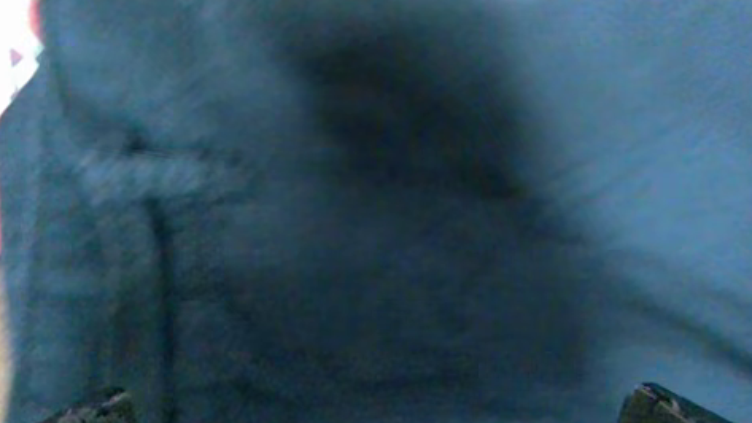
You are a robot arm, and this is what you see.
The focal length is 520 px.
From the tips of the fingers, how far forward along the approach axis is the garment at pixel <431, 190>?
Approx. 11.7 centimetres.
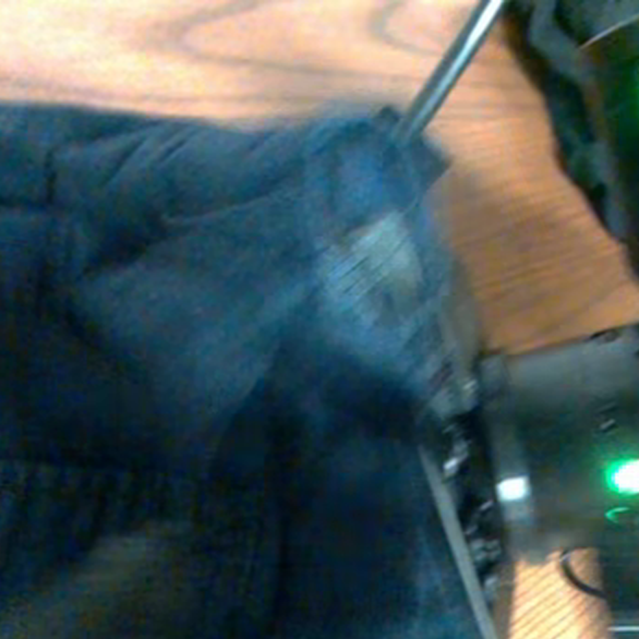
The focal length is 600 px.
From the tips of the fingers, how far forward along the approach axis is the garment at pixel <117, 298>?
Approx. 12.3 centimetres.
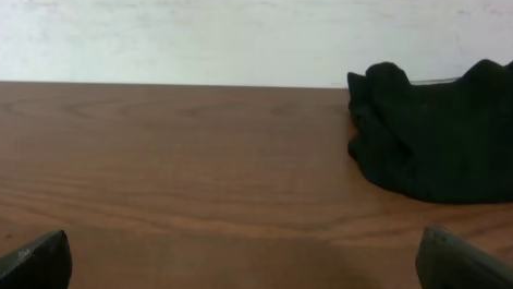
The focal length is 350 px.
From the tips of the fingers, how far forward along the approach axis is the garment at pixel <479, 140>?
Approx. 27.4 centimetres.
